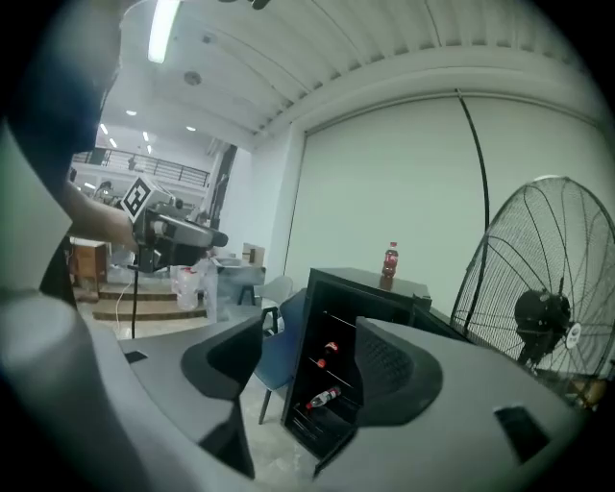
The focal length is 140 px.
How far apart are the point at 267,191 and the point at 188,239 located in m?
1.665

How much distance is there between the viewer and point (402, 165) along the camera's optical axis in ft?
2.905

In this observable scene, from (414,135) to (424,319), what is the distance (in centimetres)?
131.4

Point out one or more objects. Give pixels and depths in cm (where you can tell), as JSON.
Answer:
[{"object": "open shelves", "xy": [326, 376]}, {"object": "cola bottle", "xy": [391, 260], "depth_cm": 56.8}]

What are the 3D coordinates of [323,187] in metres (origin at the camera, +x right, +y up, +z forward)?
(0.154, 0.572, 1.376)

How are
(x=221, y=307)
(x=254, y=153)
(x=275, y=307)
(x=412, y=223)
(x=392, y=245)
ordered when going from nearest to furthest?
(x=392, y=245) < (x=412, y=223) < (x=275, y=307) < (x=221, y=307) < (x=254, y=153)

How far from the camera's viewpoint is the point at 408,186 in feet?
2.816

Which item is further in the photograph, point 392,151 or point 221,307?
point 221,307

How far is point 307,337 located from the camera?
49.6cm

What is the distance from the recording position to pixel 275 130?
5.756 feet

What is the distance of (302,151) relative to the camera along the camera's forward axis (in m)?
1.607

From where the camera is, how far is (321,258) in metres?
1.321

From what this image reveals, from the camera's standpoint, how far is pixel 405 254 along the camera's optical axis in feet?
2.822

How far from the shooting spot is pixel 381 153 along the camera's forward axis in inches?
39.20

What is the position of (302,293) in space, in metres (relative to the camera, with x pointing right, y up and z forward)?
(-0.042, -0.357, 1.037)

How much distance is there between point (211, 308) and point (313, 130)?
2.346m

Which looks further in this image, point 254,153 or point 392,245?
point 254,153

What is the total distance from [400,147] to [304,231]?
1.155 metres
